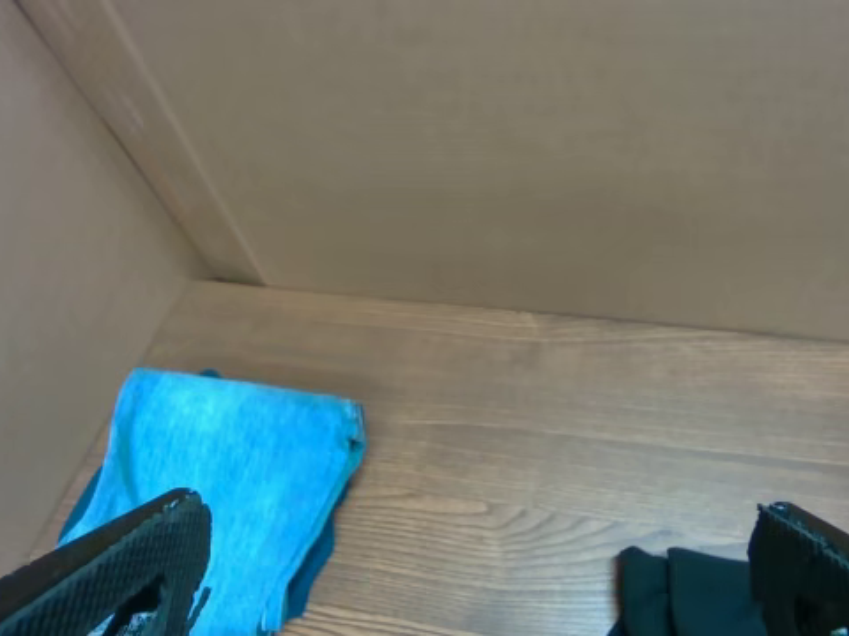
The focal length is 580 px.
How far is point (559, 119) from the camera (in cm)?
50.6
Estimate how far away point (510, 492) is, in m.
0.611
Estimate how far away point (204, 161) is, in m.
0.616
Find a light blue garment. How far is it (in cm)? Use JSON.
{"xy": [248, 442], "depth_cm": 55.6}
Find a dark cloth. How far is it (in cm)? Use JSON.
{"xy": [685, 589], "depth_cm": 52.4}
